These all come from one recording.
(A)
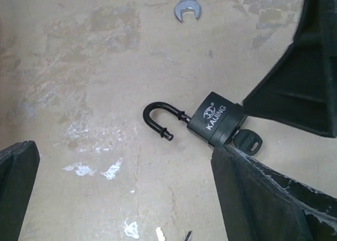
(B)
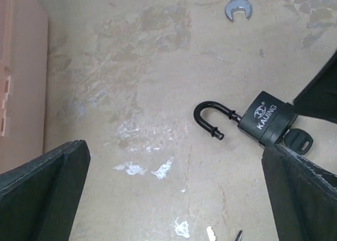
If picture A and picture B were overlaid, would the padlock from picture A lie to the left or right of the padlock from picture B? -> Left.
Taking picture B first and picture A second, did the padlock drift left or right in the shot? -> Left.
